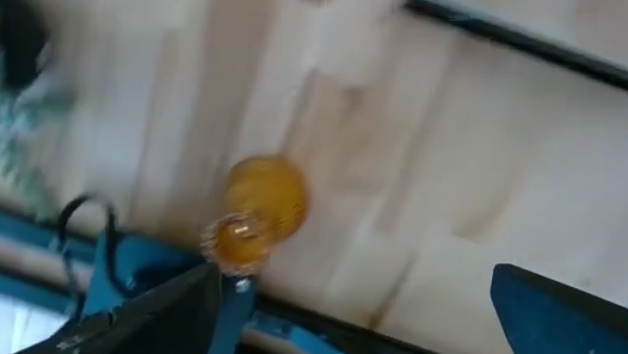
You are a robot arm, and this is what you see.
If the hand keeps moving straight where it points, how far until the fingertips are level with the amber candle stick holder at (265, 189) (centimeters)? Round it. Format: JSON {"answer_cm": 17}
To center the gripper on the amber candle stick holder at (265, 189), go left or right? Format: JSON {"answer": "left"}
